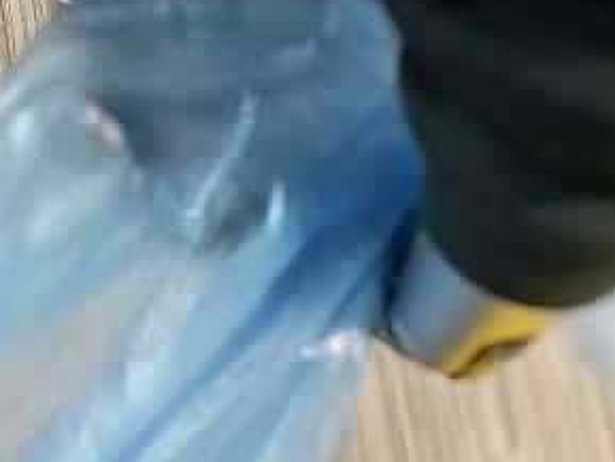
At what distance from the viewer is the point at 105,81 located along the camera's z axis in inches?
5.04

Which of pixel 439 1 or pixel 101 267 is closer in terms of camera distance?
pixel 439 1

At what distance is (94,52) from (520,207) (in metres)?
0.096

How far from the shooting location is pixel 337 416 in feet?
0.405

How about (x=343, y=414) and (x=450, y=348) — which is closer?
(x=450, y=348)

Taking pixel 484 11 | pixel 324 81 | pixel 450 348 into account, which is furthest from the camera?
pixel 324 81

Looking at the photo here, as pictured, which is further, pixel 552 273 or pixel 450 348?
pixel 450 348

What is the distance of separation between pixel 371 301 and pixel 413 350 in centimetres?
1.2

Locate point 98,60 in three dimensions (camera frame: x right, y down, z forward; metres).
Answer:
(-0.040, -0.033, 0.130)

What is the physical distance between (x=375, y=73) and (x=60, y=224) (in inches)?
2.53

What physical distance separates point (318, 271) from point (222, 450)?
3.6cm

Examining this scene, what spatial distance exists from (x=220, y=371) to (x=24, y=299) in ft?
0.130

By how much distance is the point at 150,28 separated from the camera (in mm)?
130

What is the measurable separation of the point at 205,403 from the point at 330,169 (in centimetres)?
4.7

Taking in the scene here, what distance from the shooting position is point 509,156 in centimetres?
6.1

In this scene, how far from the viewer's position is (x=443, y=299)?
0.090 meters

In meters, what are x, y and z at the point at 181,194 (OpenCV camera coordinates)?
(-0.023, -0.007, 0.122)

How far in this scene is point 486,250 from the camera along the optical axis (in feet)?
0.242

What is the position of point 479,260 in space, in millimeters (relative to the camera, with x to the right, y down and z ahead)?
(20, 4, 77)

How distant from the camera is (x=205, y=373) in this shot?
11.7cm

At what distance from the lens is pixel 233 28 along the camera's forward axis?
12.8cm

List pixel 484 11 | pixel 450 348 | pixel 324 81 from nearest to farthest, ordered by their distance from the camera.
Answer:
pixel 484 11 < pixel 450 348 < pixel 324 81

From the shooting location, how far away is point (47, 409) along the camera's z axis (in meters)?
0.122
